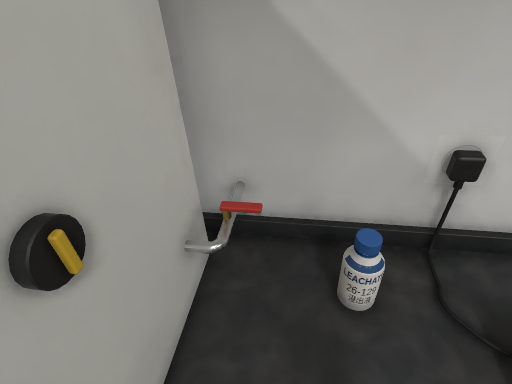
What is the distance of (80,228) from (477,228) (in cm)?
54.8

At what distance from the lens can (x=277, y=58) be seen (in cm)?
38.3

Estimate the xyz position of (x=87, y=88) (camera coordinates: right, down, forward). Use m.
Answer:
(-0.115, -0.070, 0.212)

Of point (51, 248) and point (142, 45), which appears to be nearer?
point (51, 248)

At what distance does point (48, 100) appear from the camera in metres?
0.18

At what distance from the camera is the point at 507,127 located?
1.281ft

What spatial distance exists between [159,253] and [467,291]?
16.92 inches

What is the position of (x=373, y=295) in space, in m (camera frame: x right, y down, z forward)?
(0.156, 0.137, 0.413)

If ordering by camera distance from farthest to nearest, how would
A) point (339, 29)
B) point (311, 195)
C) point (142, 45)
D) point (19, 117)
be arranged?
point (311, 195) > point (339, 29) > point (142, 45) > point (19, 117)

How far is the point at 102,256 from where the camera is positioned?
9.37 inches

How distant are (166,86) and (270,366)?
0.35 m

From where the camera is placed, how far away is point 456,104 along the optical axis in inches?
15.09

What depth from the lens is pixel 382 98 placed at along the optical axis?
0.39 m

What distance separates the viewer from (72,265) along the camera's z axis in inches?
7.15

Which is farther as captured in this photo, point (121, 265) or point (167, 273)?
point (167, 273)

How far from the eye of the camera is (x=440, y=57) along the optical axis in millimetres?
355

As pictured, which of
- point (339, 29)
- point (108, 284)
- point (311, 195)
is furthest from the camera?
point (311, 195)

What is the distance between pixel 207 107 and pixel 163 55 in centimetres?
12.4

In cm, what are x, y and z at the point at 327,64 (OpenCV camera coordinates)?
(8.7, -15.5, 37.8)

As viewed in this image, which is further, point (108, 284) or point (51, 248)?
point (108, 284)

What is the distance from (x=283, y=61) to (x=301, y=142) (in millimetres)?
114

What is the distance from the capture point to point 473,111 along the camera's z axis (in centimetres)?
38.5

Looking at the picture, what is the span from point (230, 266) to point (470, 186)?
37.7cm
